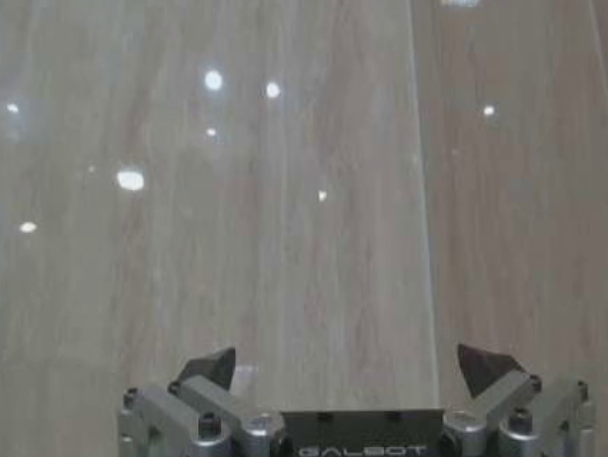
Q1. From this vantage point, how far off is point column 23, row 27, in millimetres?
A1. 635

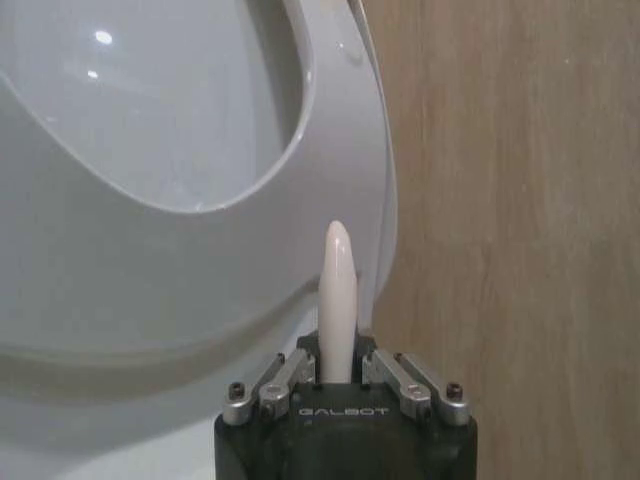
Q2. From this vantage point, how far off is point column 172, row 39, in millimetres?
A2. 264

